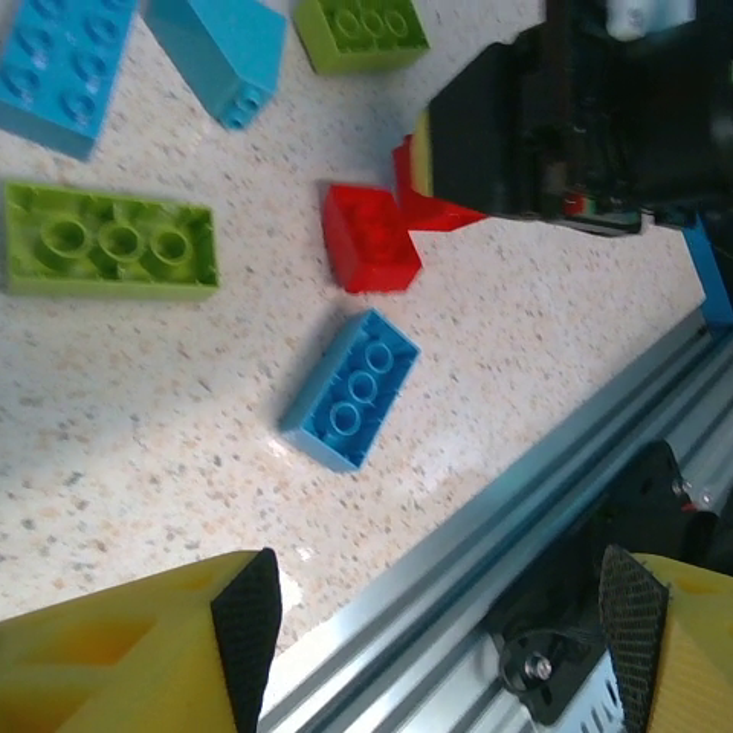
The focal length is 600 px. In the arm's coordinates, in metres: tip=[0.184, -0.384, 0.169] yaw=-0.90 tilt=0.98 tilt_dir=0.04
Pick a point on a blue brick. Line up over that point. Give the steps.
Blue brick: at (52, 84)
Spot straight below the gripper: (154, 547)
Error right in the image: about -0.056 m
Error up in the image: about 0.148 m
Image right, in the arm's axes = (cos(yaw), sin(yaw)) = (cos(-0.90), sin(-0.90)) = (0.622, -0.783)
Image up, in the arm's axes = (-sin(yaw), cos(yaw)) = (0.783, 0.622)
Move = error right * image right + error up * image up = -0.056 * (0.622, -0.783) + 0.148 * (0.783, 0.622) = (0.081, 0.136) m
New position = tip + move = (0.184, -0.384) + (0.081, 0.136) = (0.265, -0.248) m
Distance to move = sqrt(0.081^2 + 0.136^2) = 0.158 m
Lined up before moving (within 0.02 m)? 0.158 >= 0.02, so no
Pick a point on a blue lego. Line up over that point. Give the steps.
Blue lego: at (333, 420)
Spot straight below the gripper: (154, 547)
Error right in the image: about 0.056 m
Error up in the image: about 0.049 m
Image right, in the arm's axes = (cos(yaw), sin(yaw)) = (cos(-0.90), sin(-0.90)) = (0.622, -0.783)
Image up, in the arm's axes = (-sin(yaw), cos(yaw)) = (0.783, 0.622)
Move = error right * image right + error up * image up = 0.056 * (0.622, -0.783) + 0.049 * (0.783, 0.622) = (0.073, -0.013) m
New position = tip + move = (0.184, -0.384) + (0.073, -0.013) = (0.257, -0.397) m
Distance to move = sqrt(0.073^2 + (-0.013)^2) = 0.074 m
Lined up before moving (within 0.02 m)? 0.074 >= 0.02, so no
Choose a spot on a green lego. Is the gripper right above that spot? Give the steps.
Green lego: at (75, 243)
Spot straight below the gripper: (154, 547)
Error right in the image: about -0.042 m
Error up in the image: about 0.097 m
Image right, in the arm's axes = (cos(yaw), sin(yaw)) = (cos(-0.90), sin(-0.90)) = (0.622, -0.783)
Image up, in the arm's axes = (-sin(yaw), cos(yaw)) = (0.783, 0.622)
Move = error right * image right + error up * image up = -0.042 * (0.622, -0.783) + 0.097 * (0.783, 0.622) = (0.050, 0.093) m
New position = tip + move = (0.184, -0.384) + (0.050, 0.093) = (0.234, -0.291) m
Distance to move = sqrt(0.050^2 + 0.093^2) = 0.106 m
Lined up (within 0.02 m)? 0.106 >= 0.02, so no
